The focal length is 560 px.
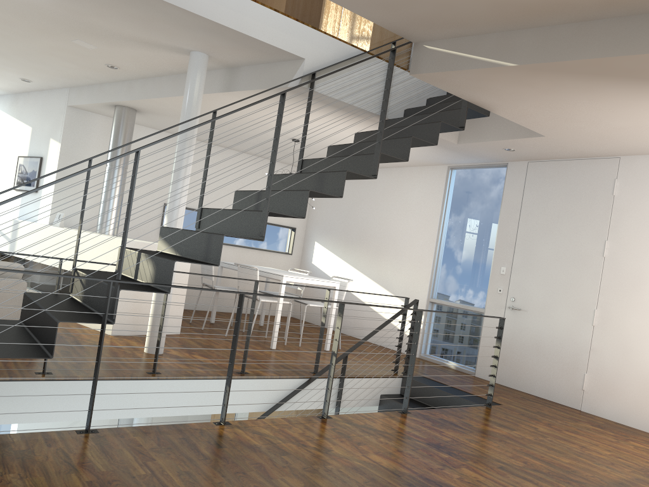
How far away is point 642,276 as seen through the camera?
4.54 metres

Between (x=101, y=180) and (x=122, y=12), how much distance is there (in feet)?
10.3

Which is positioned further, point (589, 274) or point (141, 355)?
point (589, 274)

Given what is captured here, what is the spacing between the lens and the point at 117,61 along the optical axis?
5.01m

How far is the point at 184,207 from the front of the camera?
14.7 feet

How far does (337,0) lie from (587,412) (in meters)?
3.84

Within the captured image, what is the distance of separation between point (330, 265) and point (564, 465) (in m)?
4.91

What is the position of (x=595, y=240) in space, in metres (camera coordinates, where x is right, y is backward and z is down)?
(2.35, -4.87, -0.16)

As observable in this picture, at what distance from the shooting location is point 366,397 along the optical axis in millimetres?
4895

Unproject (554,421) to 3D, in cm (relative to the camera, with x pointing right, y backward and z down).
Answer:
(174, -425, 123)

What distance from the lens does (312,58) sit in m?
4.24

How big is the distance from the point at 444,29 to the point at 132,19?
2.17 metres

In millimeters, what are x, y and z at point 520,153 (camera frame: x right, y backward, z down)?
(1830, -5241, -980)

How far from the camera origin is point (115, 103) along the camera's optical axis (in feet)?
19.0

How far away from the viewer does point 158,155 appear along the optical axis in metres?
6.99

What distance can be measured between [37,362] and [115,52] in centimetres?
268

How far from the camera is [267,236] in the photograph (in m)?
8.13

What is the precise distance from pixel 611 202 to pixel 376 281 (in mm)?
2963

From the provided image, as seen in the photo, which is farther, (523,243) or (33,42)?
(523,243)

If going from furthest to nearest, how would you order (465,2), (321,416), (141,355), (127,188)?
1. (127,188)
2. (141,355)
3. (321,416)
4. (465,2)

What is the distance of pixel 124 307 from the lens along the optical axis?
4.96 metres

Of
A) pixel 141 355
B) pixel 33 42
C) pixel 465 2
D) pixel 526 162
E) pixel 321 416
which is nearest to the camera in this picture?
pixel 465 2

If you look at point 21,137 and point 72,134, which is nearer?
point 72,134
